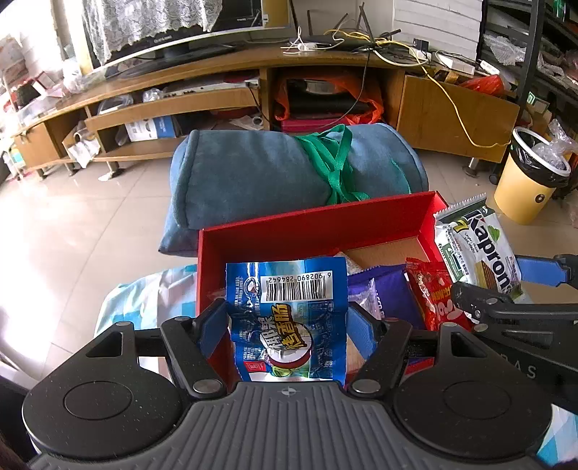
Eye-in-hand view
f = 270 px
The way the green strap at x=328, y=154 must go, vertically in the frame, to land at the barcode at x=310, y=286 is down.
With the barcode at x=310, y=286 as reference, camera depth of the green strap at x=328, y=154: farther.
